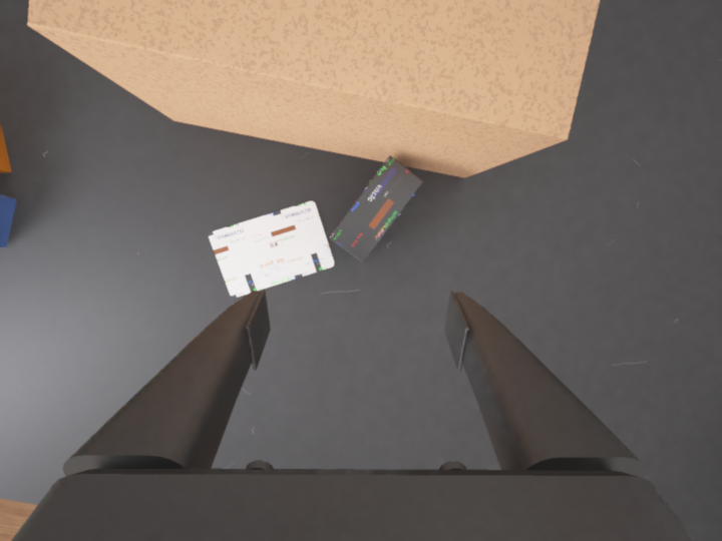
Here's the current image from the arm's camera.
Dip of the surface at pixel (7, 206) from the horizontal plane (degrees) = 90 deg
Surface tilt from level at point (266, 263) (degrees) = 0 deg
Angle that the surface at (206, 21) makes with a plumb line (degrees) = 90 deg
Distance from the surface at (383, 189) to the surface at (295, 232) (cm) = 8 cm
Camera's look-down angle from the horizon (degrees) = 82 deg
